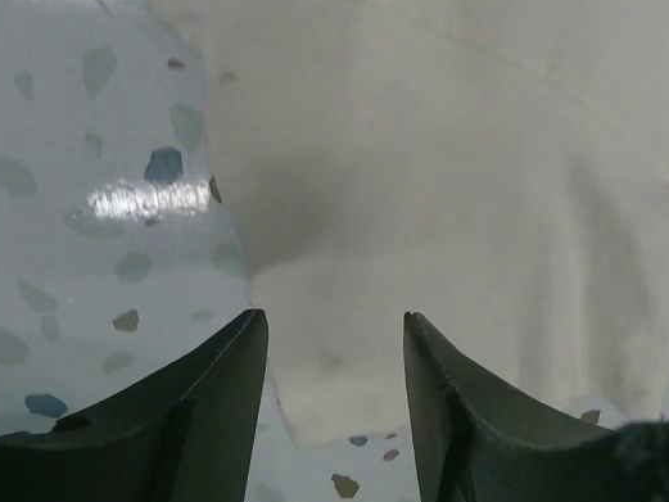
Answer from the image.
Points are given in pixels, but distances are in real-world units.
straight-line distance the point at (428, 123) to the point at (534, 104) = 4.0cm.
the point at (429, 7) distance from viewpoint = 15.9cm.
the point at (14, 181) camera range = 17.0cm.
